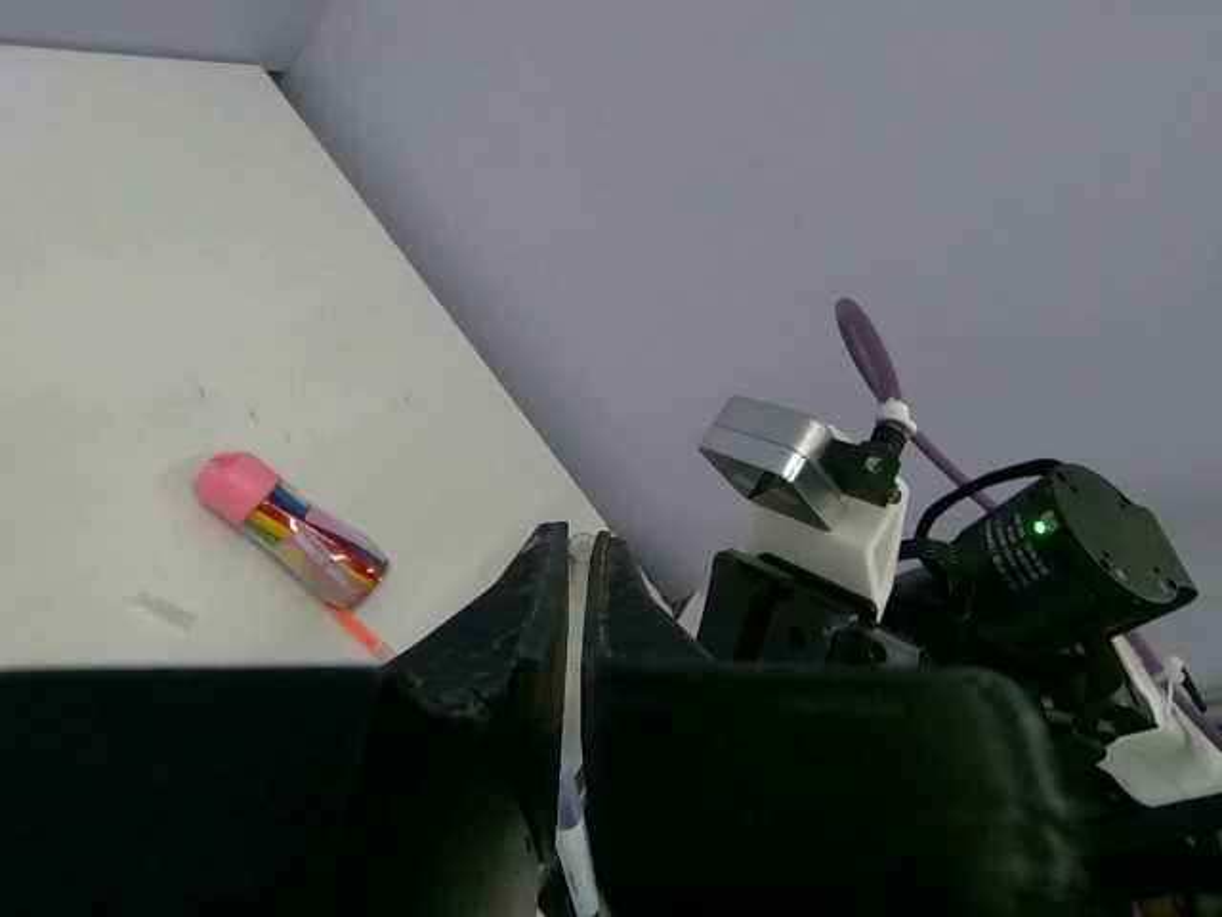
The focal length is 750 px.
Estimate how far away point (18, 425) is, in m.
0.426
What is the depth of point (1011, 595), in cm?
26.4
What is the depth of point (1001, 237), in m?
0.593
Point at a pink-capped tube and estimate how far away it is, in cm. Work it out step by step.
Location: (289, 522)
Endpoints: (209, 460), (370, 591)
Size in pixels = sqrt((370 - 209)^2 + (591 - 460)^2) = 208 px
Physical size ≈ 13.2 cm
Depth = focal length * physical size / size in pixels = 750 * 13.2 / 208 = 47.6 cm
